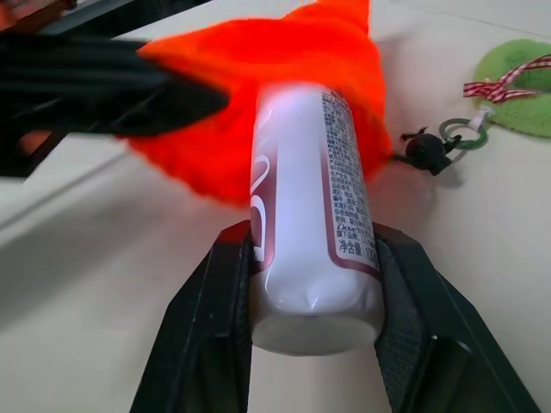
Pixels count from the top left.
I want to know how far the thin dark drawstring @ (426, 151) is from the camera. I need it in mm. Just the number.
161
Calculate the distance from the thin dark drawstring @ (426, 151) to the white tube @ (310, 233). I need it in mm. Just the number.
115
How far is the white tube @ (310, 233) from me, looking through this camera? I need it in mm. Just the number.
73
What's the distance from my viewpoint to pixel (281, 274)? I need it in mm. Just the number.
69
ok so pixel (385, 49) and pixel (388, 381), which one is further away from the camera in this shot
pixel (385, 49)
